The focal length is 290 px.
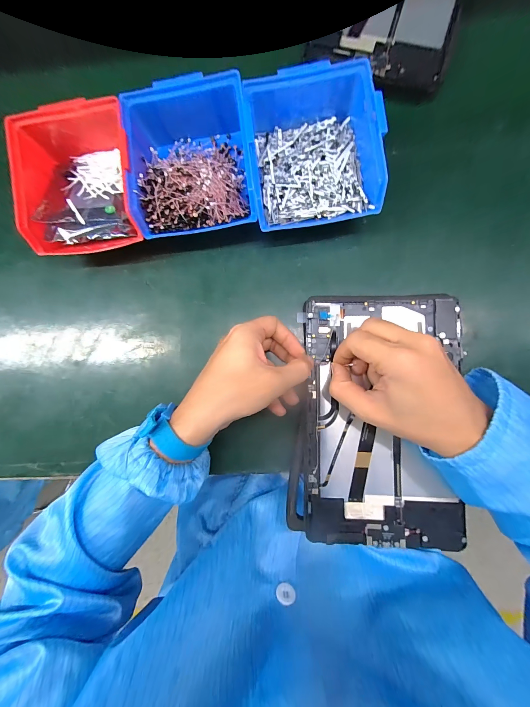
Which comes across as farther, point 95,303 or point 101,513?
point 95,303

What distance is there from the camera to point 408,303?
0.290 metres

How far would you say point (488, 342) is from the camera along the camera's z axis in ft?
1.003

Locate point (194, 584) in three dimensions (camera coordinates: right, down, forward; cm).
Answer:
(-5.9, 19.4, 24.0)

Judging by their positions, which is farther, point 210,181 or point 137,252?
point 137,252

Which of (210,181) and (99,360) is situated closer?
(210,181)

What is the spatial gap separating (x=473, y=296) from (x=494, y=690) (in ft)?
1.079

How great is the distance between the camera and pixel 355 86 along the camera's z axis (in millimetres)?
285

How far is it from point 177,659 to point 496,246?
0.463 m

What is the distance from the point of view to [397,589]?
0.305 metres

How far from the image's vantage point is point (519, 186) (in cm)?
30.6

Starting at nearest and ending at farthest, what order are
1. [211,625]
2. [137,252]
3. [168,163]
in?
1. [211,625]
2. [168,163]
3. [137,252]

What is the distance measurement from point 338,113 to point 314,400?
319mm

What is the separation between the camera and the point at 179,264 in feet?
1.107

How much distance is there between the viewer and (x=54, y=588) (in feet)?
0.743

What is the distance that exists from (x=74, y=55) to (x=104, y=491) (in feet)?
4.036

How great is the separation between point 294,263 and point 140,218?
0.168 meters

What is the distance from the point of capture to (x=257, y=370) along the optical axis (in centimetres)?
24.6

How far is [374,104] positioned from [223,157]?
0.163m

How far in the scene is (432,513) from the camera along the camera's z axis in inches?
10.75

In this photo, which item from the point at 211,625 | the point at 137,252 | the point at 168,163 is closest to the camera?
the point at 211,625

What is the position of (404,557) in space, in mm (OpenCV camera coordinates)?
(167, 243, 341)

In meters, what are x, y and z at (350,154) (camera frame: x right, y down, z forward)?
(0.091, -0.212, 0.305)
